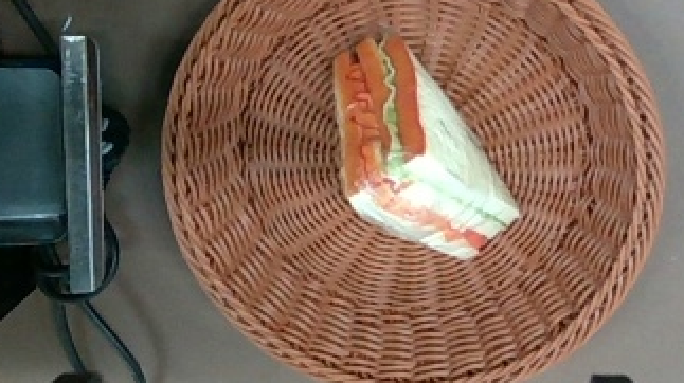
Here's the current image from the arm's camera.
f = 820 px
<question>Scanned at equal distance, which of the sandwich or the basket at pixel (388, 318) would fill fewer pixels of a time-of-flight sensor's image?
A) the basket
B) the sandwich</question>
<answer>B</answer>
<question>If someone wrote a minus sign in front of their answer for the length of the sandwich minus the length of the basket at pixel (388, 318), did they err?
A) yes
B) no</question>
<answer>B</answer>
